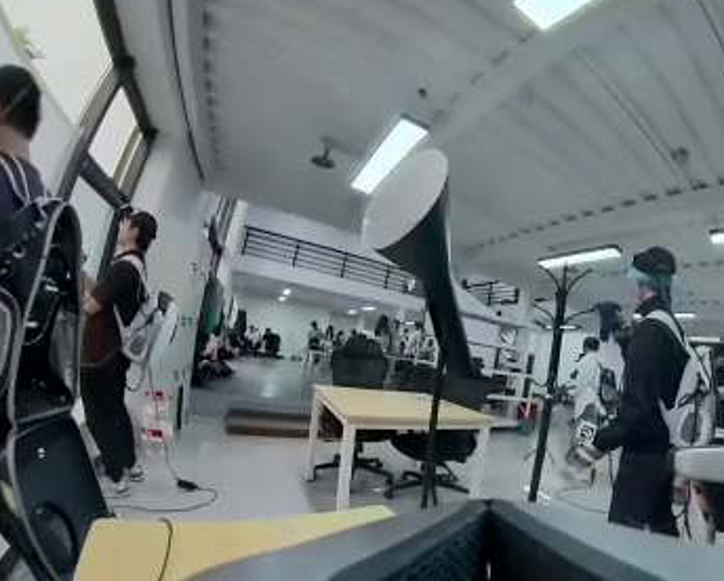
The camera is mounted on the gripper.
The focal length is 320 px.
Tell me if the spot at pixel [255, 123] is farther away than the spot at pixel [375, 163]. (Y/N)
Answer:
Y
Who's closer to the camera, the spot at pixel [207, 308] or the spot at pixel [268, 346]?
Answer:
The spot at pixel [207, 308]
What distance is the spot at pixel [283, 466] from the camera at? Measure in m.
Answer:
2.59 metres
